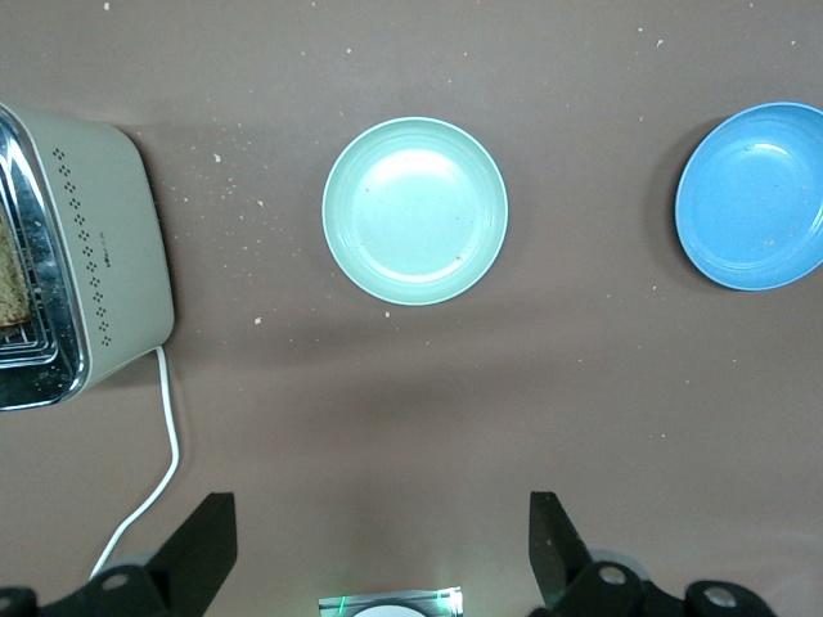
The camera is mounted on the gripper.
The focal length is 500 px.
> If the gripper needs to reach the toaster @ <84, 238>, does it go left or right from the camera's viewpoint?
left
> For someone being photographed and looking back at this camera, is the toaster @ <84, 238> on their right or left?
right
